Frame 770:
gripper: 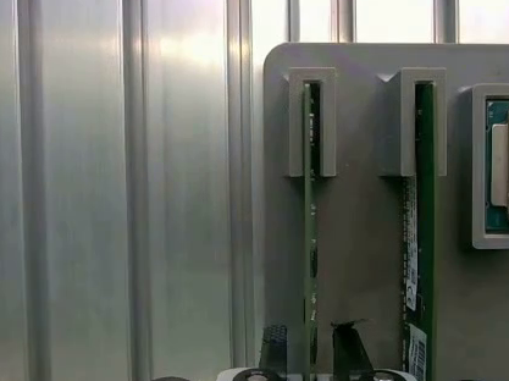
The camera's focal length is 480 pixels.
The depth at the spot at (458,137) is 172 millimetres.
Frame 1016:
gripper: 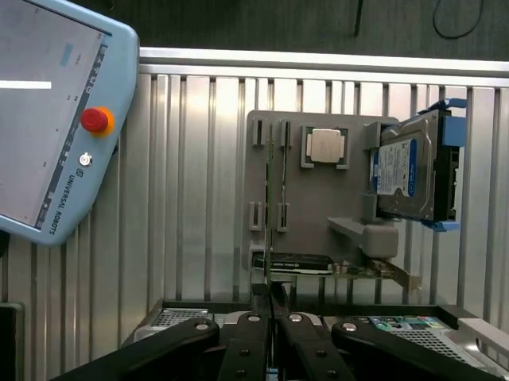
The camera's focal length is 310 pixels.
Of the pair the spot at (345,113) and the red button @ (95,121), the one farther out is the spot at (345,113).
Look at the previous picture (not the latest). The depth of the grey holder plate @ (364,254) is 177 millimetres.
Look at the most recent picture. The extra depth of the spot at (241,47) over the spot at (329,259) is 887 millimetres.
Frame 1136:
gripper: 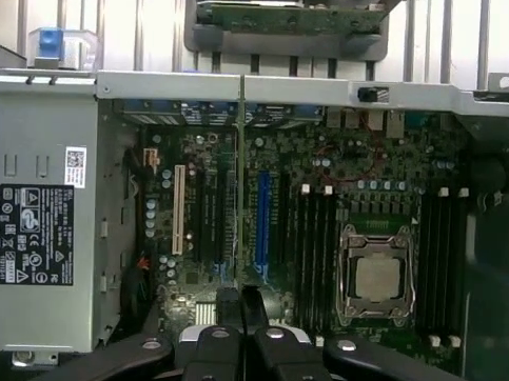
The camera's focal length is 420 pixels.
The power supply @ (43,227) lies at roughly 252 millimetres from the camera.
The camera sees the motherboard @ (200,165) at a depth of 403 millimetres.
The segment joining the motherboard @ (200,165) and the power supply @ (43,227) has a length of 178 millimetres.
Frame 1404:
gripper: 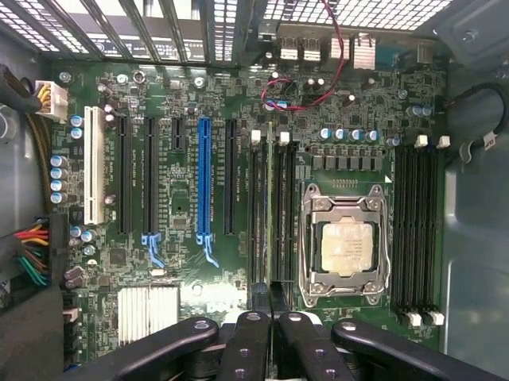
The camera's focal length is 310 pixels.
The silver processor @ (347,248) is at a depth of 256 millimetres.
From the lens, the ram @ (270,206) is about 245 millimetres away.
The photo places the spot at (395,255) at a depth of 265 millimetres.
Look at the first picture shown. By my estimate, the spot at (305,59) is 177 millimetres from the camera.
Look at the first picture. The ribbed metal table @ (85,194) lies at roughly 188 millimetres from the camera.
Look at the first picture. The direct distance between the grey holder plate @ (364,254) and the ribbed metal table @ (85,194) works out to 108 millimetres.
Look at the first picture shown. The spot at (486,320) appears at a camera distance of 175 millimetres.
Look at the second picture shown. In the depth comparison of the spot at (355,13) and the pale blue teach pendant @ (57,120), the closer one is the pale blue teach pendant @ (57,120).
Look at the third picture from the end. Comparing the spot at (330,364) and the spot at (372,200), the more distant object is the spot at (372,200).
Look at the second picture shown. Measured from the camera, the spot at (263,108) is 428 millimetres away.
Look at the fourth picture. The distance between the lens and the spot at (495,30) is 184 millimetres.
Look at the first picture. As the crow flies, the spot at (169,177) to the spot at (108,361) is 75 millimetres.
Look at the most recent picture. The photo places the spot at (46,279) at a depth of 217 millimetres.
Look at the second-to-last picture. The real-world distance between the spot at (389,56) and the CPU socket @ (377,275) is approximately 225 millimetres.
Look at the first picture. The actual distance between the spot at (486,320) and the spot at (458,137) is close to 70 millimetres.
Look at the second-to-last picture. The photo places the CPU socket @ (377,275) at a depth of 423 millimetres.
